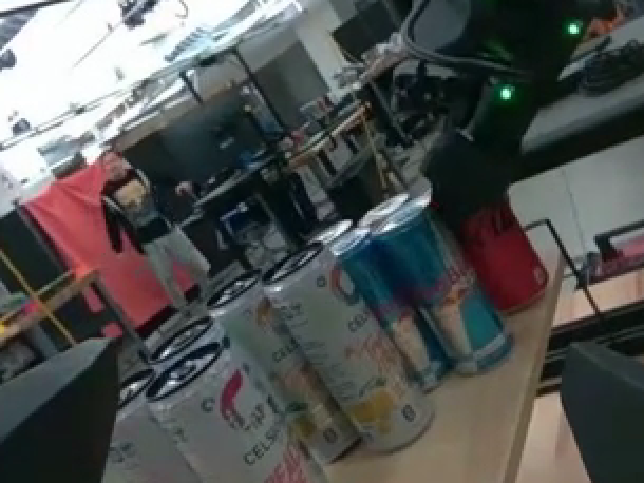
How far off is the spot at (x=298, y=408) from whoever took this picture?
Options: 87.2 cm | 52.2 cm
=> 52.2 cm
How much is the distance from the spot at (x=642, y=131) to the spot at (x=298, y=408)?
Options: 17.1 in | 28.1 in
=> 28.1 in
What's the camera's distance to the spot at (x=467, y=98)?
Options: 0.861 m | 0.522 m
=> 0.522 m
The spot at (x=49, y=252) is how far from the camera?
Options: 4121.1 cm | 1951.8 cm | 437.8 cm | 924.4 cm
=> 437.8 cm
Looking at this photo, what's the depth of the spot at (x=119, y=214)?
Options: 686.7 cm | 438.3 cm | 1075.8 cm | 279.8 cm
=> 438.3 cm
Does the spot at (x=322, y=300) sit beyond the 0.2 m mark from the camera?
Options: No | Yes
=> Yes
